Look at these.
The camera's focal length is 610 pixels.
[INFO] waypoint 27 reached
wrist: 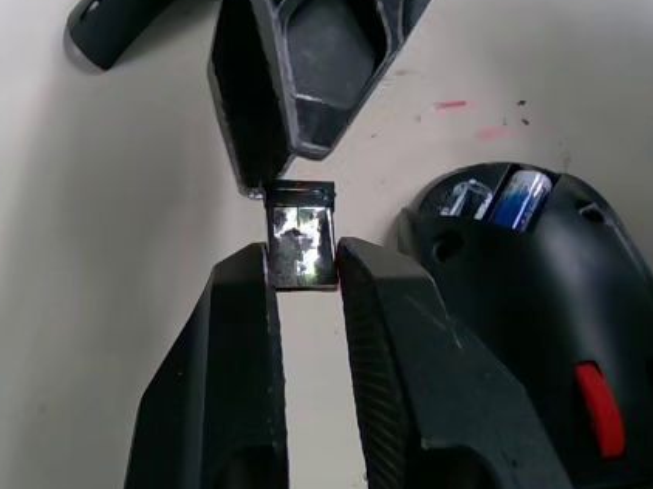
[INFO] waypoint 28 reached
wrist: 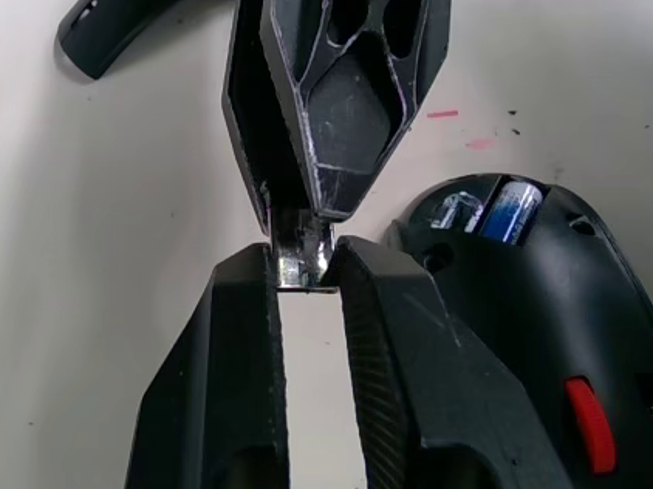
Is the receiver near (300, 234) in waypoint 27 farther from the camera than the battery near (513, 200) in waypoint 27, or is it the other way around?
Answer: battery
